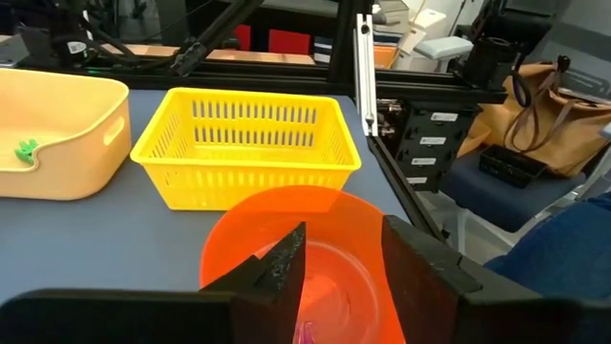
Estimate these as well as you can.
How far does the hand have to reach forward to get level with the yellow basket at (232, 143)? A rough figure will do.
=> Estimated 20cm.
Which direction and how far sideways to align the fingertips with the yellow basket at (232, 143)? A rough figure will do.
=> Looks like 9cm to the left.
